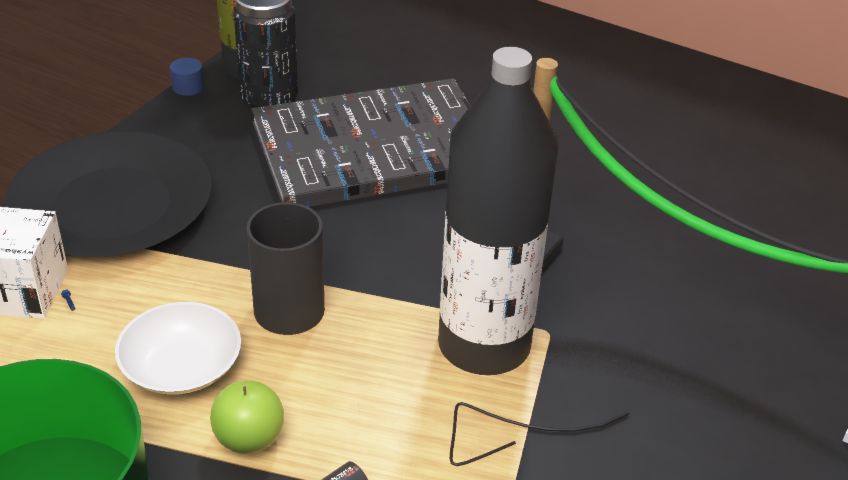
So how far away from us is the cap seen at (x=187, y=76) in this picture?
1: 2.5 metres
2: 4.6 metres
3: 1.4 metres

3

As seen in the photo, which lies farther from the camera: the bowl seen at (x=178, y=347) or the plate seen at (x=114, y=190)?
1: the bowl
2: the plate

2

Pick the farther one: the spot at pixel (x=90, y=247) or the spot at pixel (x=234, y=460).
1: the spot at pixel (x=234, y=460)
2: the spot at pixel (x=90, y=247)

2

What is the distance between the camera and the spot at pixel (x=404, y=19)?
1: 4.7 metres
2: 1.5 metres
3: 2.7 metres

2

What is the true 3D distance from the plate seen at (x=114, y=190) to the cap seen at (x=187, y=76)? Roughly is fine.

0.2 metres

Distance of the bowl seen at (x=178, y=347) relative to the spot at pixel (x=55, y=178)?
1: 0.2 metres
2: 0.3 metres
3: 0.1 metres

2

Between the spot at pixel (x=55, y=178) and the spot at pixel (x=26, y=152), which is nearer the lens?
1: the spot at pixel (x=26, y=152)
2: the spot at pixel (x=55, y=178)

2

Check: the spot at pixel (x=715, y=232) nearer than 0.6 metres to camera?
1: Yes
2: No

2

